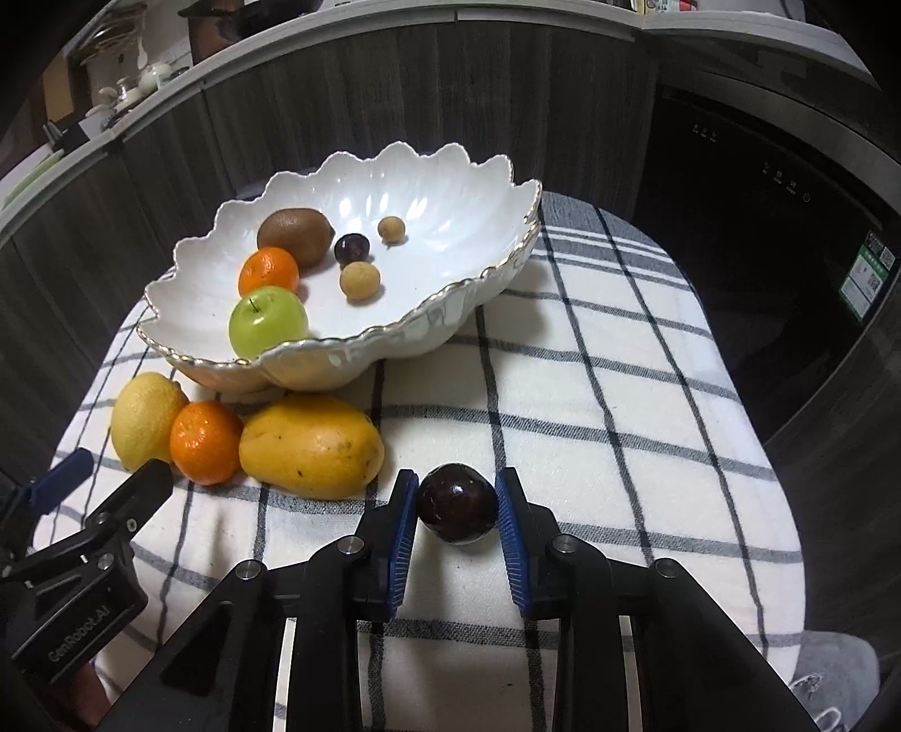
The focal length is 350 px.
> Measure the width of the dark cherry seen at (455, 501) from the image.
approx. 0.028 metres
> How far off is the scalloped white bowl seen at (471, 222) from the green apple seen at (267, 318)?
approx. 0.168 metres
